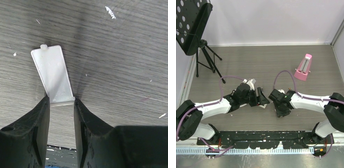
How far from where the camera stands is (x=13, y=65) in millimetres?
121

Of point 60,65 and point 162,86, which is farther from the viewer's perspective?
point 162,86

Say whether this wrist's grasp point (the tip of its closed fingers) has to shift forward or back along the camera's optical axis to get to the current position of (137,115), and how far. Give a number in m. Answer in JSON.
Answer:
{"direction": "forward", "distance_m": 0.022}

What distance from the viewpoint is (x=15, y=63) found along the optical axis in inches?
4.71

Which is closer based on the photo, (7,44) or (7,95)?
(7,44)

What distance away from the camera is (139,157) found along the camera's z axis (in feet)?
0.11

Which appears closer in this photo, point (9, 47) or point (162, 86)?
point (9, 47)

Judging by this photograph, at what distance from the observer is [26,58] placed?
0.12 metres

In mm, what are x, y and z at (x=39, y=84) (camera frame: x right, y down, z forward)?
(-41, 0, 135)

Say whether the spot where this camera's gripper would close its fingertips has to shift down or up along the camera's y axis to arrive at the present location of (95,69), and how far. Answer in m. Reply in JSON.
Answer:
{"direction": "up", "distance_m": 0.029}

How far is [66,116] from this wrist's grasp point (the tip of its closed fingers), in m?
0.03

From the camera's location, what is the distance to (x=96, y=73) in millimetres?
131

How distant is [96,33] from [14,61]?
6.8 centimetres

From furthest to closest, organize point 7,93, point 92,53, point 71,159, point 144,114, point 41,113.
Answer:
1. point 71,159
2. point 144,114
3. point 7,93
4. point 92,53
5. point 41,113

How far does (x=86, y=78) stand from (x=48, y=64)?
0.04m

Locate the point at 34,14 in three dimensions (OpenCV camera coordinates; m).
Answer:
(-0.033, -0.046, 0.097)

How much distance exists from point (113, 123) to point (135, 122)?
2.3 cm

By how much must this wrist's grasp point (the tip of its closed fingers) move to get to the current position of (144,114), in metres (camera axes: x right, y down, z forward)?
(0.086, 0.015, 0.021)

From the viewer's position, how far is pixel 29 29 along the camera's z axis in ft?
0.34

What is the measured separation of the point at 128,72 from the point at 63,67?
5.5cm

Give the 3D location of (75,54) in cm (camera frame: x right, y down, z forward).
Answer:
(-0.7, -2.3, 11.8)

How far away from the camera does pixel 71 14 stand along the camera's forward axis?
0.327 feet

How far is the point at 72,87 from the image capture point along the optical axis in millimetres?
140

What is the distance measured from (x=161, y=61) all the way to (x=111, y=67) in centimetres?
4.0

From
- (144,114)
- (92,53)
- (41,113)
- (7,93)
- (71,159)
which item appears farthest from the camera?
(71,159)

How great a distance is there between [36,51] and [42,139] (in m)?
0.07

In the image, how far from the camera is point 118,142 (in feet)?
0.12
